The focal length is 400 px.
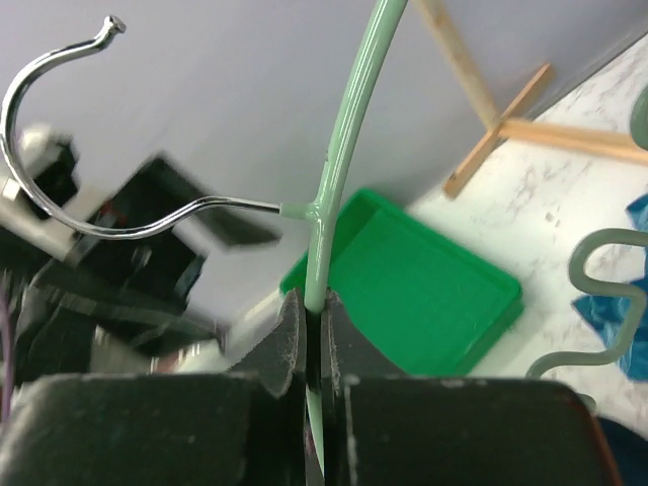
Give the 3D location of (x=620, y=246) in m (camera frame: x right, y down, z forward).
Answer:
(0.341, 0.003, 0.448)

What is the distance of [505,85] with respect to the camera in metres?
0.656

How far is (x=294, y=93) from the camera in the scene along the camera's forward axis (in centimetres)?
59.6

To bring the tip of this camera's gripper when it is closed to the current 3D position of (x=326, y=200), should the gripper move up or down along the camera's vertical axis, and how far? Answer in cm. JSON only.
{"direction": "up", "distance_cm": 3.2}

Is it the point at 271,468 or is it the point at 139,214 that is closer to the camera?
the point at 271,468

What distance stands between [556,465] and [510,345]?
1.644 ft

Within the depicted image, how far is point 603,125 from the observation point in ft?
1.764

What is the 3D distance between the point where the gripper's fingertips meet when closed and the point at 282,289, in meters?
0.597

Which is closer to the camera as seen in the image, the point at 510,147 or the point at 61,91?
the point at 61,91

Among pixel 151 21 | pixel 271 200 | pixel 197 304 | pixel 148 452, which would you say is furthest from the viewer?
pixel 197 304

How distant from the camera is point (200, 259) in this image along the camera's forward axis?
14.00 inches

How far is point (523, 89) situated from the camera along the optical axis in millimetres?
648

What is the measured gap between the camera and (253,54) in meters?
0.550

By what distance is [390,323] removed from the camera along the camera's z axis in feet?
1.989

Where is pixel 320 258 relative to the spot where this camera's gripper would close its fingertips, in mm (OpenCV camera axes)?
(1, -16, -35)

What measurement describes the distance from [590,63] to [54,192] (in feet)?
2.576

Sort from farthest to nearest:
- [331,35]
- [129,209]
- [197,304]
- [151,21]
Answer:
[197,304], [331,35], [151,21], [129,209]

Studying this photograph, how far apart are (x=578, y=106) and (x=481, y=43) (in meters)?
0.173

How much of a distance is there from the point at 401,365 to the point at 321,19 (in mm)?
490

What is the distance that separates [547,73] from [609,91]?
114mm

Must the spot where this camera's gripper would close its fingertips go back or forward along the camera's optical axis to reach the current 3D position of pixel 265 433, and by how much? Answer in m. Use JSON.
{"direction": "back", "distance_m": 0.106}

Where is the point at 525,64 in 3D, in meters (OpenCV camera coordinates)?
(0.335, -0.295, 0.644)

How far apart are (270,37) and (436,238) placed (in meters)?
0.364

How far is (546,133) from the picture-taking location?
1.892 ft

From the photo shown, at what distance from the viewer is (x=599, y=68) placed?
0.597m

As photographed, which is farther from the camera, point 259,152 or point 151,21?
point 259,152

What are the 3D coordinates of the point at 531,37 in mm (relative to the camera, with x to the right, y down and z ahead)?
(329, -324, 616)
